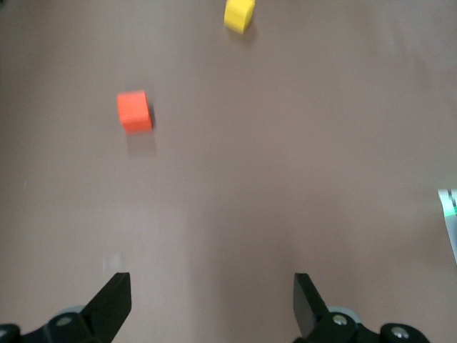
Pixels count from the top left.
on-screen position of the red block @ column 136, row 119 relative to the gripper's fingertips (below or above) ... above
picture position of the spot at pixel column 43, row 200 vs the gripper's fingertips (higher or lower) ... higher
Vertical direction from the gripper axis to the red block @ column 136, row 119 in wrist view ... up
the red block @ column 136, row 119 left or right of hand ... left
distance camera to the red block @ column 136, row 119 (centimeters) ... 48.2
